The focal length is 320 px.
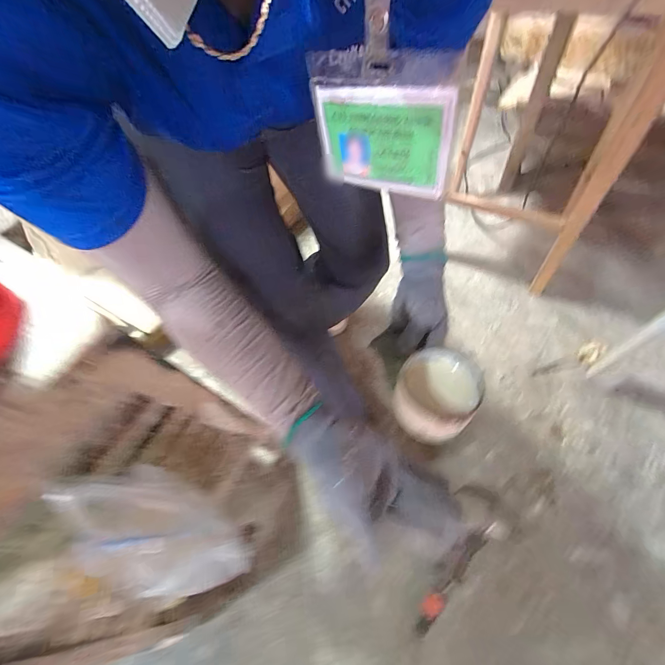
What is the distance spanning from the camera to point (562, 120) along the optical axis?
103.5 centimetres

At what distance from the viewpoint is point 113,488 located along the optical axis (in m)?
0.311

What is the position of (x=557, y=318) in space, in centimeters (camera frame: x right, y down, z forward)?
(64.0, -3.9, 91.1)

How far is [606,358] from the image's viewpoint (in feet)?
2.571

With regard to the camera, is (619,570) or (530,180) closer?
(619,570)

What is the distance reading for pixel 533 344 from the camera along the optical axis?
0.870m

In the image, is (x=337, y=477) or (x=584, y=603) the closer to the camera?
(x=337, y=477)

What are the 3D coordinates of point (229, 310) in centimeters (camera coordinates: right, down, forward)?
(-10.1, -2.2, 31.5)

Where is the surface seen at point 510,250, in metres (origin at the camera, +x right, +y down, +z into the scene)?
(0.602, -0.277, 1.084)

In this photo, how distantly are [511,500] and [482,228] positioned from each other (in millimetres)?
859

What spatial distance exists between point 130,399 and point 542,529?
2.496 feet

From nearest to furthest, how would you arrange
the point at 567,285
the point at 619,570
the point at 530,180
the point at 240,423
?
the point at 240,423, the point at 619,570, the point at 567,285, the point at 530,180

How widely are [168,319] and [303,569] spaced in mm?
579

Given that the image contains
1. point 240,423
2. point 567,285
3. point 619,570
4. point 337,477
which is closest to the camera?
point 337,477

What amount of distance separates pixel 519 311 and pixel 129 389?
975 millimetres

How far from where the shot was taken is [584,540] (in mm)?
617

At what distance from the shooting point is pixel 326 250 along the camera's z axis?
63.0 centimetres

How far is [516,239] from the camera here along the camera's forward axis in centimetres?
111.2

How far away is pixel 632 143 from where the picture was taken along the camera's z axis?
59.7cm

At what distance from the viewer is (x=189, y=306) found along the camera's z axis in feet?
0.977

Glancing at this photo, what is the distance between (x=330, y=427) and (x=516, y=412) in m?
0.657

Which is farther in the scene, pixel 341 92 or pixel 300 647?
pixel 300 647

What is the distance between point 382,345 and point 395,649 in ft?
1.809
